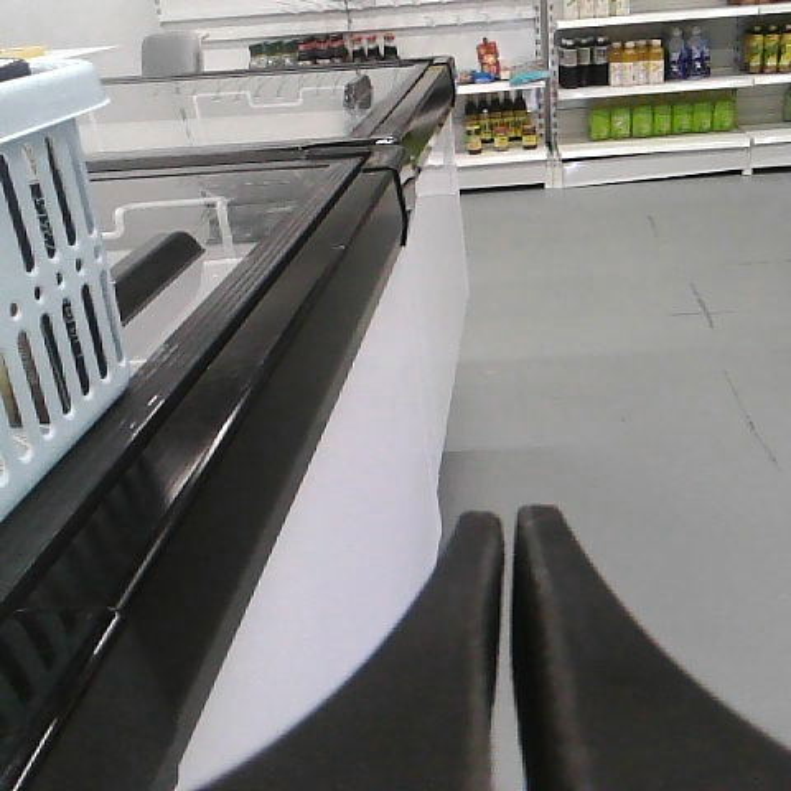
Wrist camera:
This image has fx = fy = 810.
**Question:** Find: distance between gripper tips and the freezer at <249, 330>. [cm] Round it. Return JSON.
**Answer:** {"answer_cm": 38}

